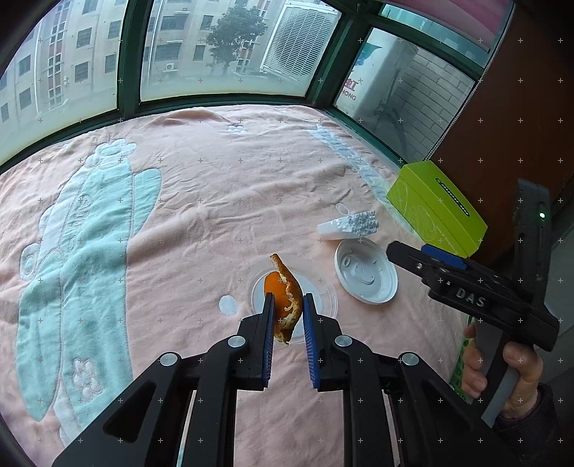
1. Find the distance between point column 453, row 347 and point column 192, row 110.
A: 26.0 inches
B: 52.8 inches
A
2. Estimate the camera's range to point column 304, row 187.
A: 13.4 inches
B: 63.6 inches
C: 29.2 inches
A
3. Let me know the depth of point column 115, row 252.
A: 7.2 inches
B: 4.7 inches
A
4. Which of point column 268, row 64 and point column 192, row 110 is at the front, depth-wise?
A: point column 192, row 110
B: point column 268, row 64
A
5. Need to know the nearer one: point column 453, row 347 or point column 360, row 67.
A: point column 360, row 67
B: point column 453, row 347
B
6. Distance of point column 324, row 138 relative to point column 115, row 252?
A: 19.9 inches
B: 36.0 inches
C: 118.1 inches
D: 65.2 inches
A
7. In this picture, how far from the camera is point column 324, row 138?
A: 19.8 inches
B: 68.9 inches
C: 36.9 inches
A
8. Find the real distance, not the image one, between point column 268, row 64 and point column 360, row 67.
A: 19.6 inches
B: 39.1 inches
A
